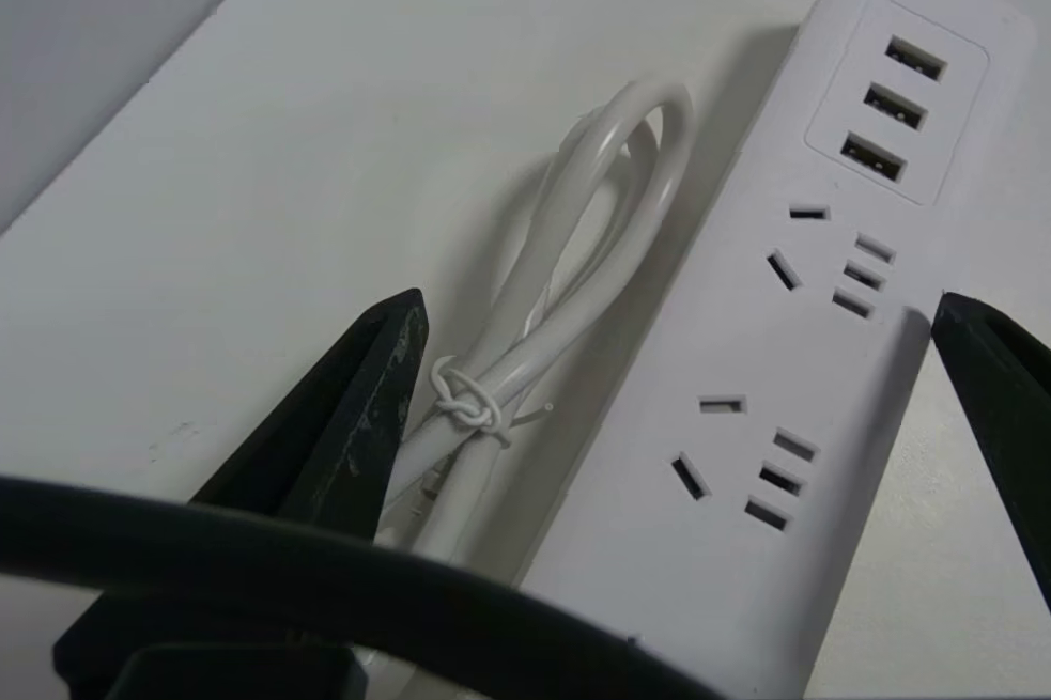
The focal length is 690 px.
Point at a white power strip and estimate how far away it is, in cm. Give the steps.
Pixel: (800, 353)
Edge pixels: (685, 256), (918, 370)
Apparent size = sqrt((918 - 685)**2 + (370 - 256)**2) = 259 px
Physical size ~ 4.8 cm
Depth = focal length * physical size / apparent size = 690 * 4.8 / 259 = 12.8 cm
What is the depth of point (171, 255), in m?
0.15
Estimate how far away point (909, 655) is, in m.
0.14
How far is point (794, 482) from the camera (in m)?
0.12
